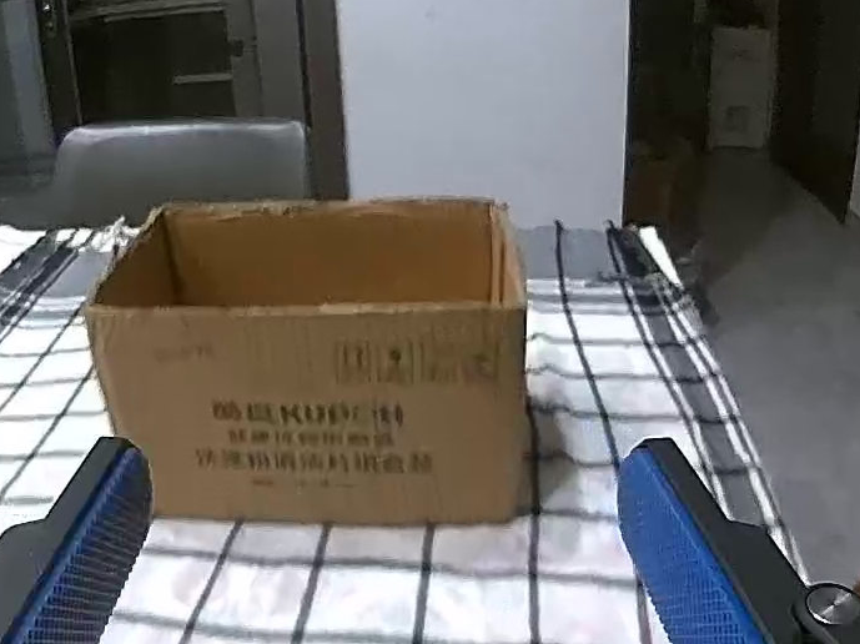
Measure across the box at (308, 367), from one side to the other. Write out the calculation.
Real size ~ 20.6 cm
Opposite edges: (304, 201), (312, 524)
Size in the image = sqrt((312 - 304)**2 + (524 - 201)**2) = 323 px
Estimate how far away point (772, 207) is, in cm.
274.9
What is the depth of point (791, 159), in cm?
311.2
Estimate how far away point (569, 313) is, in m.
0.655
